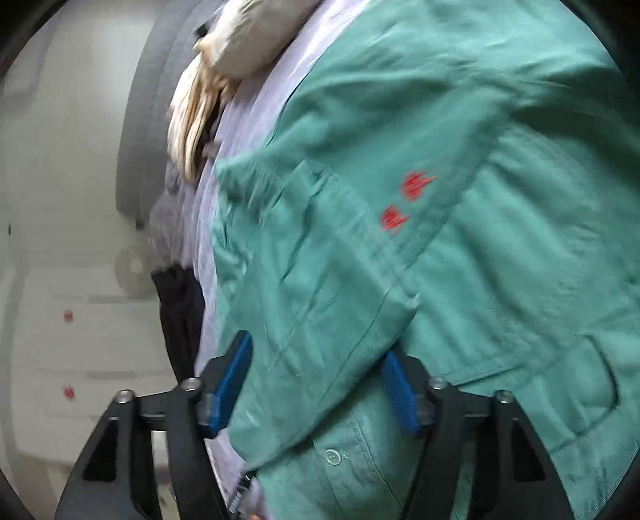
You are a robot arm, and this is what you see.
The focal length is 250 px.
(1) Camera-wise, point (417, 375) or point (139, 275), which is closer?
Solution: Point (417, 375).
(2) For the log: distance between point (139, 275) and point (110, 334), in metres?
Solution: 0.577 m.
(3) Camera-to-point (110, 334) range, in metres?
Solution: 1.408 m.
(4) Please determine how far apart point (165, 298) and point (417, 375) are. I need it in metres.
Solution: 0.630 m.
(5) Which one is more in the foreground, point (165, 298) or point (372, 219)?
Solution: Point (372, 219).
(6) Would point (133, 218) be more than 0.6 m from the camera in this shot? (Y/N)
Solution: Y.
